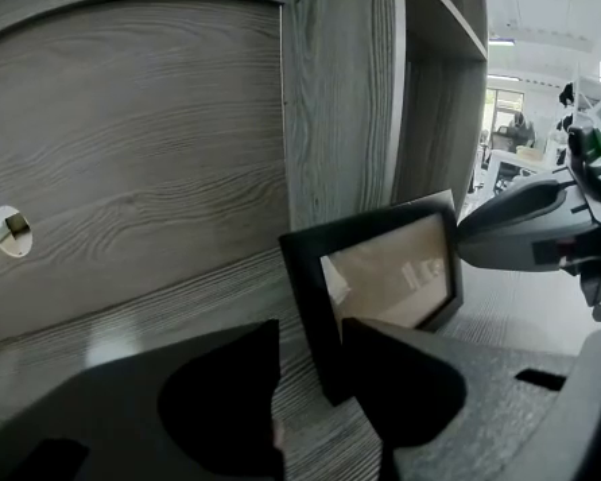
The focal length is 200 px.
Please tell me the depth of point column 311, row 115 as seen from the camera. Give it in centimetres.
around 15.7 cm
Please tell me the depth of point column 245, row 93 as seen from the camera. Give it in centimetres.
around 16.4 cm
Please tell me the depth of point column 439, row 298 as seen from the camera. Give it in centimetres.
around 14.7 cm
Please tell me the depth of point column 310, row 384 as seen from the camera. Give it in centimetres.
around 13.3 cm
